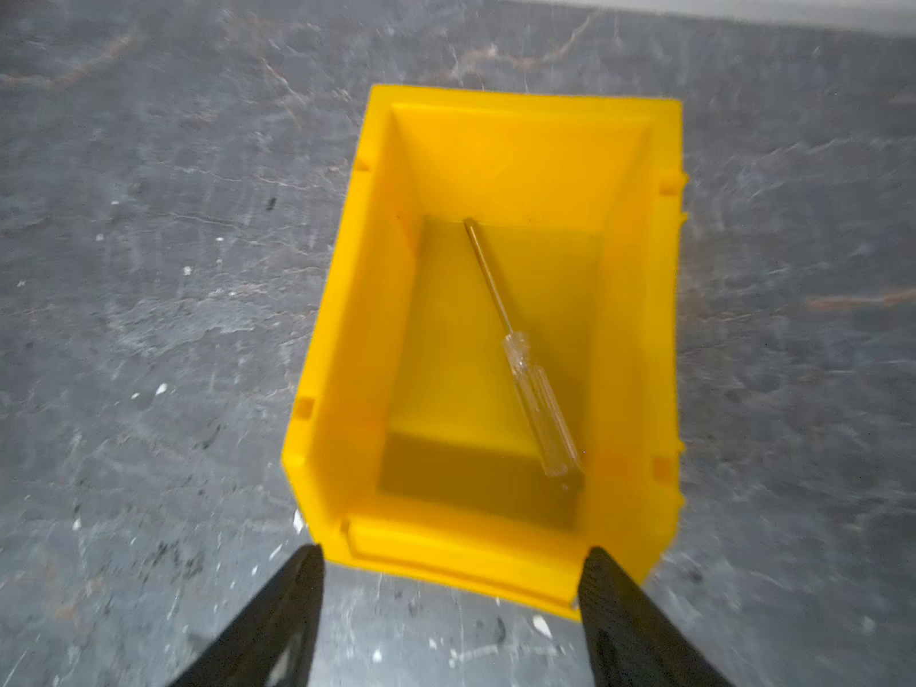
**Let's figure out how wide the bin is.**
around 4.7 inches

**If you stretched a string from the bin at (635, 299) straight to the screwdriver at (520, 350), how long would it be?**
around 3.0 inches

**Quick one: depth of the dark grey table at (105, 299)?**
around 9.6 inches

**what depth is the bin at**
around 5.2 inches

